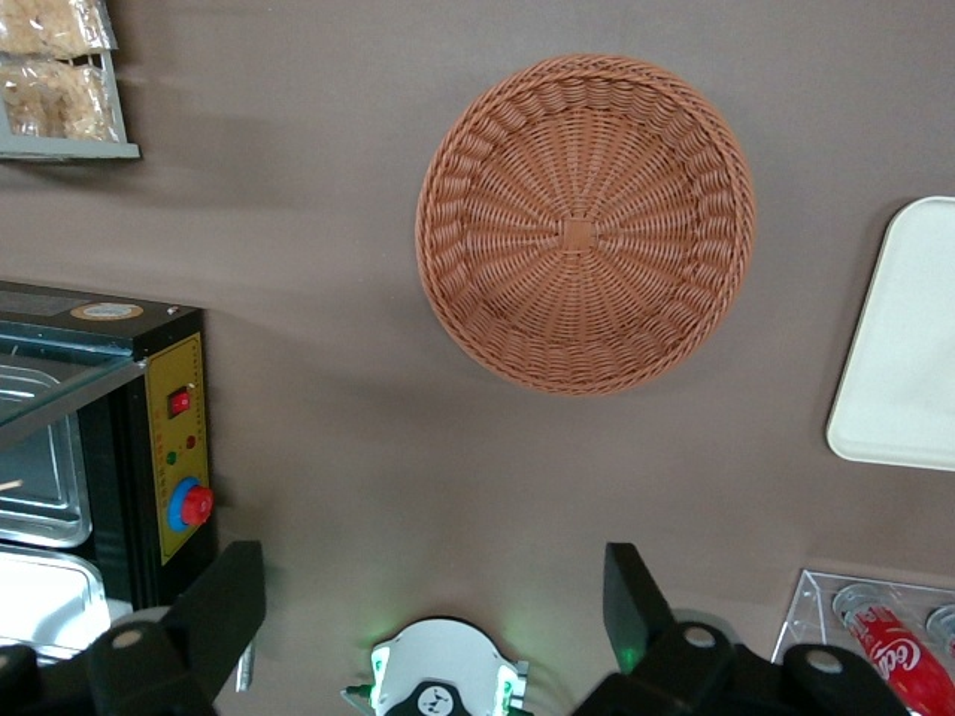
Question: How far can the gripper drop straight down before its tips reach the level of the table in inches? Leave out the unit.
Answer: 17

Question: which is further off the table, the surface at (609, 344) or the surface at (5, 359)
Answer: surface at (5, 359)

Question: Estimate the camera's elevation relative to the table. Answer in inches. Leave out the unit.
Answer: 23

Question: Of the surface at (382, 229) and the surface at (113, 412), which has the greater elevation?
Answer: surface at (113, 412)

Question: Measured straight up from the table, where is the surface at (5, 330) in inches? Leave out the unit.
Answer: 5

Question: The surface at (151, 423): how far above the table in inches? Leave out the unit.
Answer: 4

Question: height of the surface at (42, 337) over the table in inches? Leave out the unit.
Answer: 5

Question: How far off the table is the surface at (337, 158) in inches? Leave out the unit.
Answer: 0

